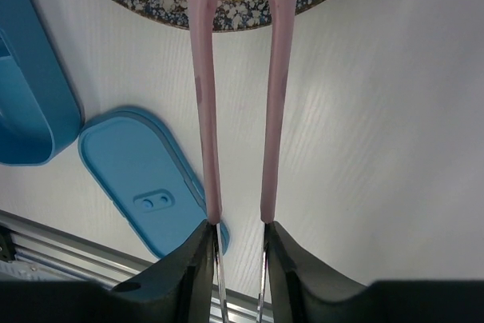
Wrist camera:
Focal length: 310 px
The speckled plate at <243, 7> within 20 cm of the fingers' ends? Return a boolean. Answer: True
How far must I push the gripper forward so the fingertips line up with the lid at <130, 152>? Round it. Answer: 13 cm
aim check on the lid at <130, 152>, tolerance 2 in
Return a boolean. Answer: False
